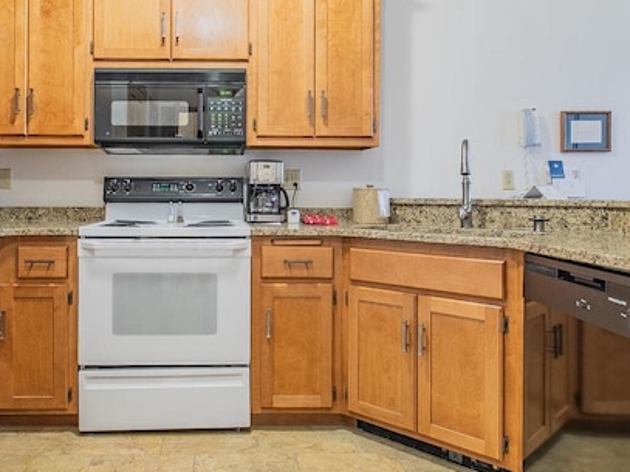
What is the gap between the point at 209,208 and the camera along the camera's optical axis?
10.5 feet

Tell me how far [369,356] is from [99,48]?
1912mm

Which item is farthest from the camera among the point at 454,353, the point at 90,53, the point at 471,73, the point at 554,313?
the point at 471,73

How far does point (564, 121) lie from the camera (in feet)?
11.3

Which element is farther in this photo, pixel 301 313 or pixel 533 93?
pixel 533 93

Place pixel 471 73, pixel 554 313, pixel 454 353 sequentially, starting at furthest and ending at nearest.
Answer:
pixel 471 73
pixel 454 353
pixel 554 313

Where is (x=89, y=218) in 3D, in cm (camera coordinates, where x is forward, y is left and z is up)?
(320, 121, 9)

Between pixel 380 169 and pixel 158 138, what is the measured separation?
1207mm

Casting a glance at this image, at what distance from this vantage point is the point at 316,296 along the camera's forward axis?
2790 mm

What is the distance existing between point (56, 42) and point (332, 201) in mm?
1601

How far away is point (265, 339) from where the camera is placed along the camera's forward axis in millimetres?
2764

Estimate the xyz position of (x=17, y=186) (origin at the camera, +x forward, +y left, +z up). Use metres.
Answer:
(3.18, 1.59, 0.27)

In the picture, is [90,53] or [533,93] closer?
[90,53]

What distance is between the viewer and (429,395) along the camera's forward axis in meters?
2.46

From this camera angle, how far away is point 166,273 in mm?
2673

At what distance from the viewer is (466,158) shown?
292 centimetres

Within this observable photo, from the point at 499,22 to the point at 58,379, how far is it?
2.90 metres

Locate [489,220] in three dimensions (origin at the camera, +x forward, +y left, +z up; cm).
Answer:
(307, -84, 7)

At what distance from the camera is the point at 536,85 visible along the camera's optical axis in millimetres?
3467

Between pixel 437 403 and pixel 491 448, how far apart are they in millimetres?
257

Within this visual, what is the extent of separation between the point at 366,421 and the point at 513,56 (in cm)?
211

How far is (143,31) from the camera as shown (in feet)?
9.55
